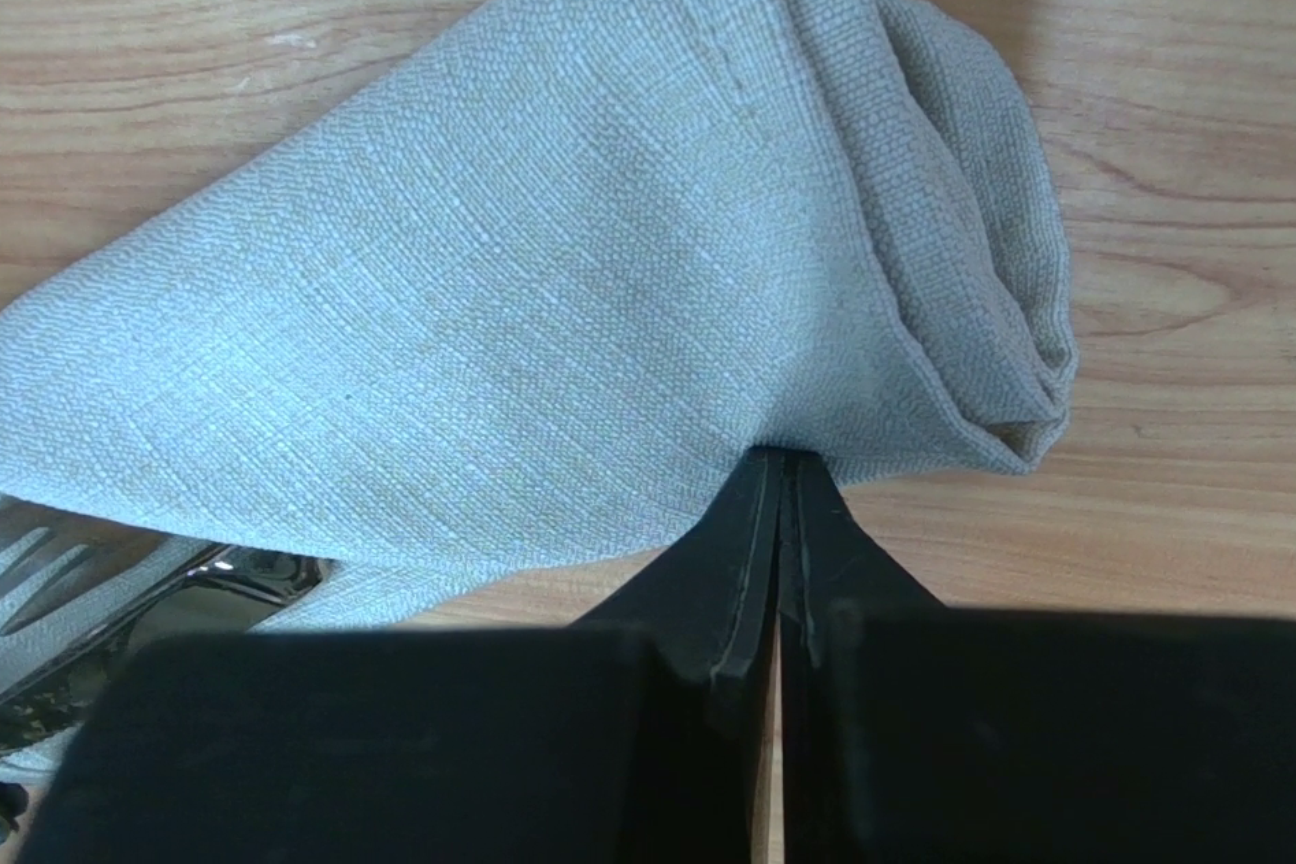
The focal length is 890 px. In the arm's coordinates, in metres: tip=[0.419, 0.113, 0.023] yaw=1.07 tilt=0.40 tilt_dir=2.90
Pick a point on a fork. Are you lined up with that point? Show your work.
Fork: pixel (111, 544)
Where the gripper would land: (778, 451)
Gap right in the image ≈ -0.129 m
Gap up in the image ≈ -0.021 m
Image right, in the arm's axes = (cos(yaw), sin(yaw)) = (cos(1.07), sin(1.07)) = (0.480, 0.877)
Image up, in the arm's axes = (-sin(yaw), cos(yaw)) = (-0.877, 0.480)
Move = gap right × image right + gap up × image up = -0.129 × (0.480, 0.877) + (-0.021) × (-0.877, 0.480) = (-0.044, -0.123) m
Target = tip + move = (0.419, 0.113) + (-0.044, -0.123) = (0.375, -0.010) m
Distance to move = √((-0.044)² + (-0.123)²) = 0.131 m
Lined up (within 0.02 m)? 0.131 ≥ 0.02, so no
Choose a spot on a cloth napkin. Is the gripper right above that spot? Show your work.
Cloth napkin: pixel (658, 238)
Where the gripper would land: (778, 451)
Gap right in the image ≈ -0.017 m
Gap up in the image ≈ 0.041 m
Image right, in the arm's axes = (cos(yaw), sin(yaw)) = (cos(1.07), sin(1.07)) = (0.480, 0.877)
Image up, in the arm's axes = (-sin(yaw), cos(yaw)) = (-0.877, 0.480)
Move = gap right × image right + gap up × image up = -0.017 × (0.480, 0.877) + 0.041 × (-0.877, 0.480) = (-0.044, 0.005) m
Target = tip + move = (0.419, 0.113) + (-0.044, 0.005) = (0.375, 0.118) m
Distance to move = √((-0.044)² + 0.005²) = 0.044 m
Lined up (within 0.02 m)? 0.044 ≥ 0.02, so no
